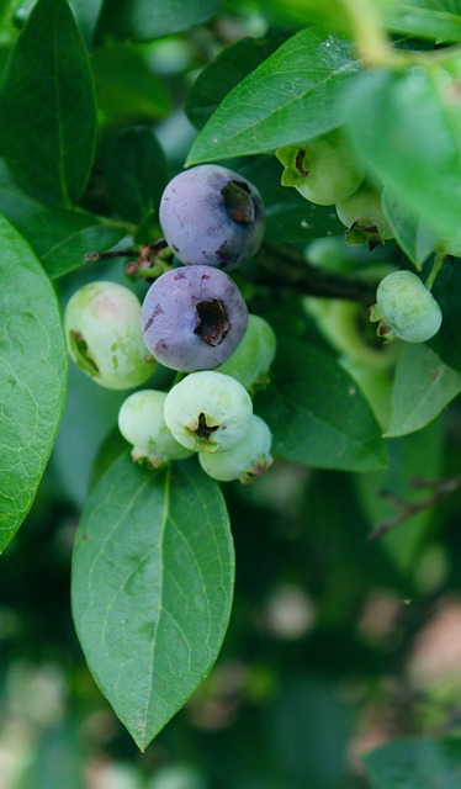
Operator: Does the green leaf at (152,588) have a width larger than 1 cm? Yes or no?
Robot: yes
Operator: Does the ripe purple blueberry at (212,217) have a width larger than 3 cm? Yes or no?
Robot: no
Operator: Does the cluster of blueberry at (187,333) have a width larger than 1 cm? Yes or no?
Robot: yes
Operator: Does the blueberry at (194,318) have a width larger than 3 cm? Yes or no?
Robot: no
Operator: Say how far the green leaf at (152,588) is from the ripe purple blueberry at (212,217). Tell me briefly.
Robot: About 5.7 cm, straight-line.
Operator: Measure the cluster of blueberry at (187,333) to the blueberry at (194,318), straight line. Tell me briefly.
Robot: Around 0.2 cm.
